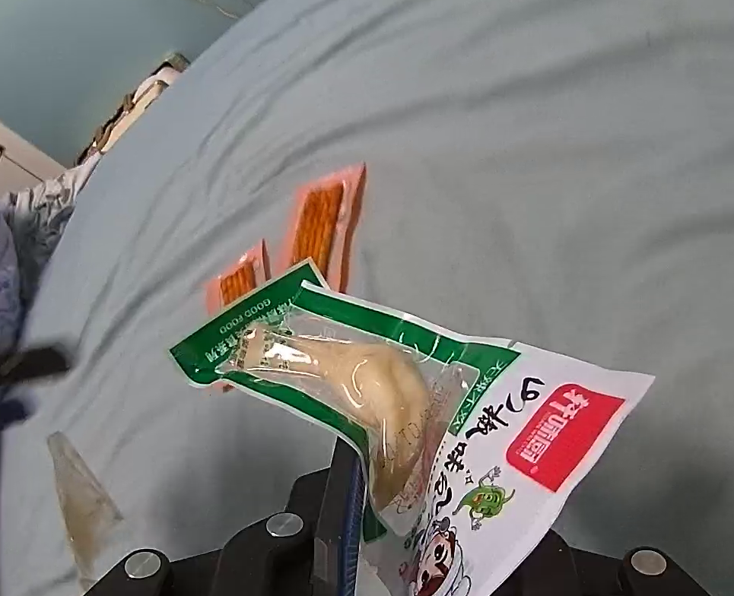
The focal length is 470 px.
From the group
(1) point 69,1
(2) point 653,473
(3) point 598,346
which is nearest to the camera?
(2) point 653,473

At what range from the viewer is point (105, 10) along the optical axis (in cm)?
135.0

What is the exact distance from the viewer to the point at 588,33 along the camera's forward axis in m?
0.32

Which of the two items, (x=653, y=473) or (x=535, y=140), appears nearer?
(x=653, y=473)

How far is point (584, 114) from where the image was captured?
28.8 centimetres

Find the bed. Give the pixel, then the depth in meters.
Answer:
(622, 143), 0.261 meters

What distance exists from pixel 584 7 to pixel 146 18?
1.68 m

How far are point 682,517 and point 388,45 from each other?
1.690ft

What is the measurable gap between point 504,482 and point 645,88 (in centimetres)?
31.0

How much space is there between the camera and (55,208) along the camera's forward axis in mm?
981

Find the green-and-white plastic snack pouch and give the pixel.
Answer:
[394,401]

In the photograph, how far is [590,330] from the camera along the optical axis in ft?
0.74

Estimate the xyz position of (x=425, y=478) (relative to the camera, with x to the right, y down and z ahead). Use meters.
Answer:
(0.012, 0.037, 0.094)

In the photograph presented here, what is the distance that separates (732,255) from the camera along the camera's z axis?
0.626ft

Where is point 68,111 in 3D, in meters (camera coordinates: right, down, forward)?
(-1.258, -0.789, 1.607)

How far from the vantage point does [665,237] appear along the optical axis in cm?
22.0

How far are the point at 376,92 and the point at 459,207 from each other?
201mm

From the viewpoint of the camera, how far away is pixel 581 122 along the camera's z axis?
28.8 cm

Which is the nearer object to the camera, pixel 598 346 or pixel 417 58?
pixel 598 346
